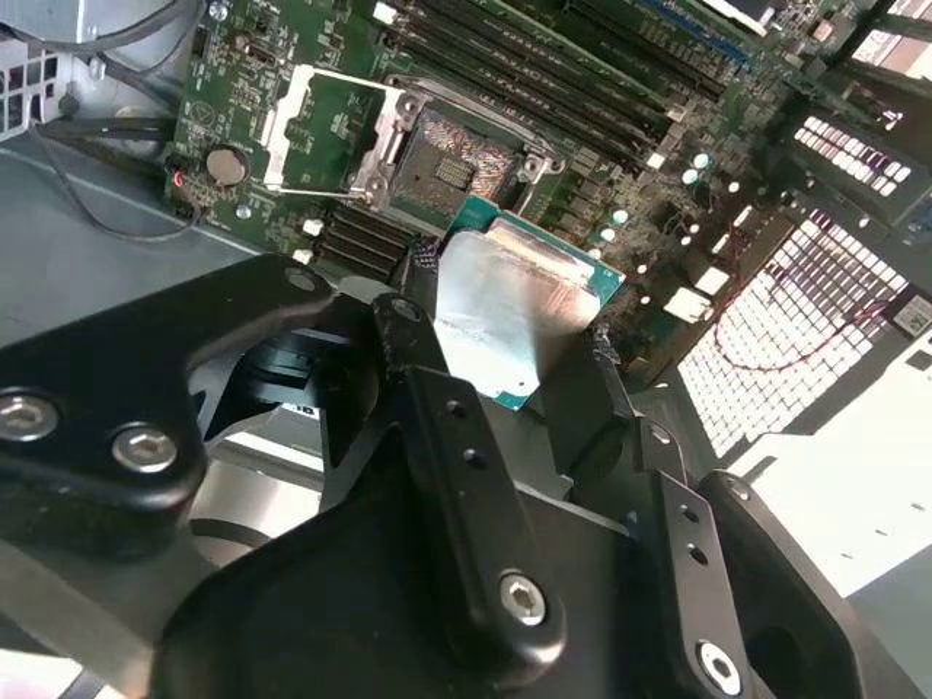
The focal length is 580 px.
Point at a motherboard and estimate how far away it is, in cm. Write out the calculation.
Location: (344, 123)
Endpoints: (169, 171), (760, 171)
Apparent size = 760 − 169 = 591 px
Actual size ≈ 31.4 cm
Distance = focal length × actual size / apparent size = 580 × 31.4 / 591 = 30.8 cm
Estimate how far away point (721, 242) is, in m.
0.317
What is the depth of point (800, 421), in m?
0.241
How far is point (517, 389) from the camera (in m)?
0.159
